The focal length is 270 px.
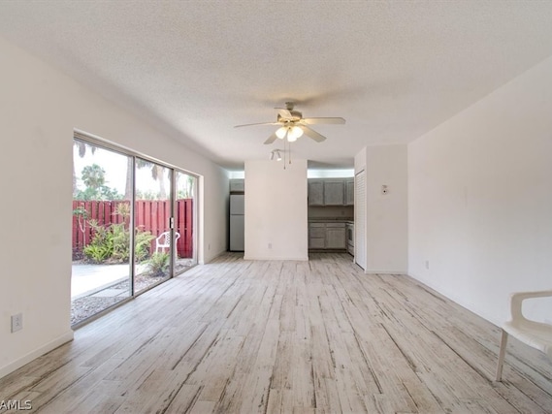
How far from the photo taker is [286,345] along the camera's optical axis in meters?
2.39

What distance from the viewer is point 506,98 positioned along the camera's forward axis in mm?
2628

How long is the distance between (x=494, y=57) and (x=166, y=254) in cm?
485

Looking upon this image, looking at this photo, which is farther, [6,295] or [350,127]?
[350,127]

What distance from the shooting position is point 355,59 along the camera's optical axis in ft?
7.16

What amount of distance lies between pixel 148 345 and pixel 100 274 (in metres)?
1.30

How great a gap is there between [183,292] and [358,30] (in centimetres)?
374

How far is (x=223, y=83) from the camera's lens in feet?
8.46

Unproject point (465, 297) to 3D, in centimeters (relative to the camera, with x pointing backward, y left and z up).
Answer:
(-332, -228, -109)

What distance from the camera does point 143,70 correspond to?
7.64 ft

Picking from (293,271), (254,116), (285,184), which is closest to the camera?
(254,116)

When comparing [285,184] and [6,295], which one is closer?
[6,295]

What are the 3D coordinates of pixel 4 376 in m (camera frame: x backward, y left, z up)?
(-1.87, 1.88, -1.17)

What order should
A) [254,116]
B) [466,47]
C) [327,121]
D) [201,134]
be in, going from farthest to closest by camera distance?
[201,134] > [254,116] > [327,121] > [466,47]

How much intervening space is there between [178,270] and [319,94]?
4.01 m

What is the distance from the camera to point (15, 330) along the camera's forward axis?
1.98m

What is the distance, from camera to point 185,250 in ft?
18.0

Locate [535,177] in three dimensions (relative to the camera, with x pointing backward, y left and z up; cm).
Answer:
(-232, -218, 24)

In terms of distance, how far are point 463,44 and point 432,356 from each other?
238 centimetres

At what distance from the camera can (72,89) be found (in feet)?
8.18

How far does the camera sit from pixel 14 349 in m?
1.97

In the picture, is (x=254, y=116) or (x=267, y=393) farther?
(x=254, y=116)

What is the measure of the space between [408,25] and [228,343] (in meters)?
2.78
